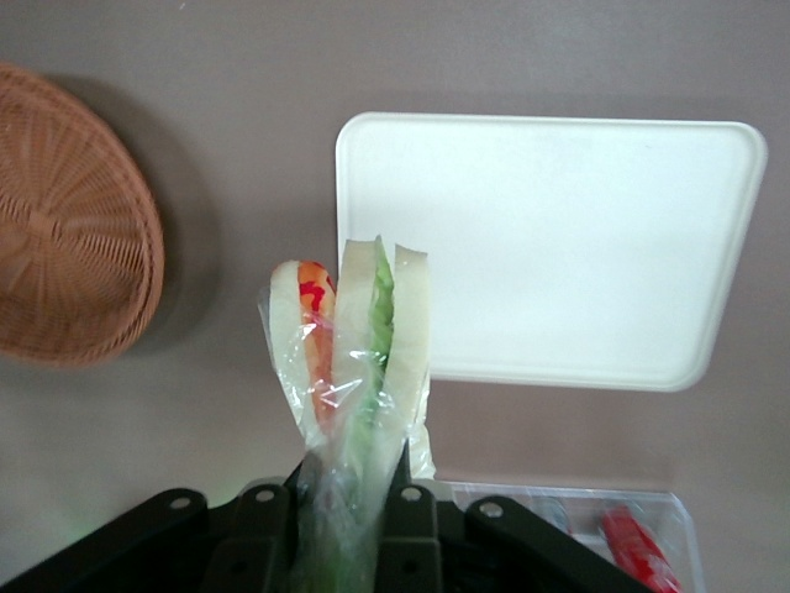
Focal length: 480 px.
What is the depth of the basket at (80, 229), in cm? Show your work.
Physical size ≈ 25.3 cm
Opposite edges: (82, 104), (82, 365)
Size in pixels = 365 - 104 = 261 px
Distance from the camera = focal length · physical size / size in pixels = 480 · 25.3 / 261 = 46.5 cm
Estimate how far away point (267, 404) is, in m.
0.55
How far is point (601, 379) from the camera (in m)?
0.50
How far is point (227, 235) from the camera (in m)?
0.48
